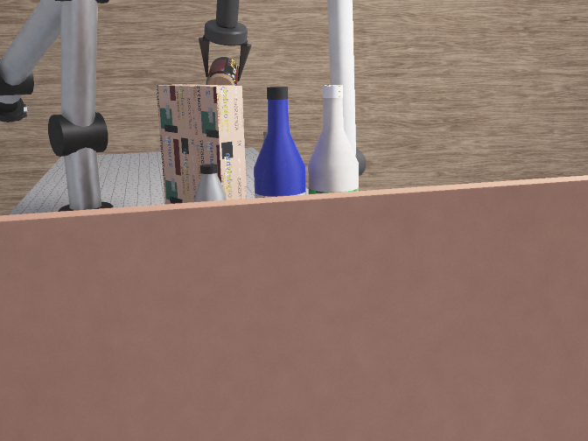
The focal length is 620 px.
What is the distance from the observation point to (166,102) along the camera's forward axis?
3.960 feet

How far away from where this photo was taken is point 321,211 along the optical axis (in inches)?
19.66

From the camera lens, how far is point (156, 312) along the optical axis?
48.8cm

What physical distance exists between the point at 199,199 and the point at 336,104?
12.36 inches

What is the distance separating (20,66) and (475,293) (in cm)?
124.4

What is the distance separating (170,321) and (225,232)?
3.27 inches

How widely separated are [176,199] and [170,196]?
2.3 cm

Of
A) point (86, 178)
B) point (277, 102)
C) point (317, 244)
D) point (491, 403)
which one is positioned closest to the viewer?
point (317, 244)

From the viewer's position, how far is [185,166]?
1.20m

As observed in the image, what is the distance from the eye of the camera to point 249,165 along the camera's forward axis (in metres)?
2.11

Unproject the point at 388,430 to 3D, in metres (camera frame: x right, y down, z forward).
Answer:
(0.087, 0.192, 0.564)

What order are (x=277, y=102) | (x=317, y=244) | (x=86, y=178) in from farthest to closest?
(x=86, y=178)
(x=277, y=102)
(x=317, y=244)

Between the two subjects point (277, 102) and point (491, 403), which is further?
point (277, 102)

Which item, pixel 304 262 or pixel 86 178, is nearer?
pixel 304 262

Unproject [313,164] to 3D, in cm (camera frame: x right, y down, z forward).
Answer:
(2.9, -8.3, 91.3)

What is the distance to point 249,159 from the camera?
224.7cm

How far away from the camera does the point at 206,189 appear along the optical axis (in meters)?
1.07

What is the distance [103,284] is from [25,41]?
1068mm

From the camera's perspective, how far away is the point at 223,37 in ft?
3.92

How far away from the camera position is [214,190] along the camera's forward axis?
107.4 centimetres

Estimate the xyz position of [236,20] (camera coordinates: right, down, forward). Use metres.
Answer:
(-0.111, -0.388, 1.211)

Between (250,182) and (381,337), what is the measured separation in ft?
4.29
